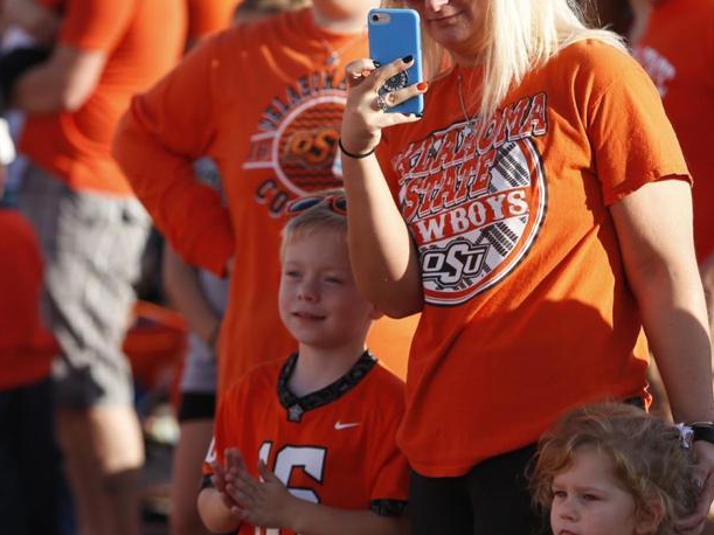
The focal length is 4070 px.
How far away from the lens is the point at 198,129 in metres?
9.40

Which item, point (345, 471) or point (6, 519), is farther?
point (6, 519)

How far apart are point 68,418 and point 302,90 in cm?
403

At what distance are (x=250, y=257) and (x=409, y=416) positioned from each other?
1.87 metres

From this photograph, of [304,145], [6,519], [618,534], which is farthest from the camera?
[6,519]

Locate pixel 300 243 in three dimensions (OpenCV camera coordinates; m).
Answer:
(-0.11, -0.05, 7.77)

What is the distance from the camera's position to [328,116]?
347 inches

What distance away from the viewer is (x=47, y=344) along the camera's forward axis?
12.4 m

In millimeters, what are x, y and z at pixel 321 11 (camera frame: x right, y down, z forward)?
(-77, -567, 8979)

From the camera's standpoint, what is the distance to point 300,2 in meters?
9.80

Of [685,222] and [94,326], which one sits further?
[94,326]

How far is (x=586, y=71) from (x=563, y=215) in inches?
9.5

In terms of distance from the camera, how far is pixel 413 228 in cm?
702

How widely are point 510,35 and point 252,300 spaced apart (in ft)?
7.17

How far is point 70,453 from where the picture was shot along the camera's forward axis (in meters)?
12.8

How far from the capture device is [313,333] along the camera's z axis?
7.69 metres

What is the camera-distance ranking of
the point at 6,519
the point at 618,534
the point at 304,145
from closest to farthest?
1. the point at 618,534
2. the point at 304,145
3. the point at 6,519

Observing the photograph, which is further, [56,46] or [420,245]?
[56,46]

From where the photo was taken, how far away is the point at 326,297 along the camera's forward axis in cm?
768

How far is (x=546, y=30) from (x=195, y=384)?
3.44 meters

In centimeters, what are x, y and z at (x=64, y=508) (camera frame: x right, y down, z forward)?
(-96, 79, 1333)

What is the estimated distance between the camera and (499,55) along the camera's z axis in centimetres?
677

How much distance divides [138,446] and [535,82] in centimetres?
607
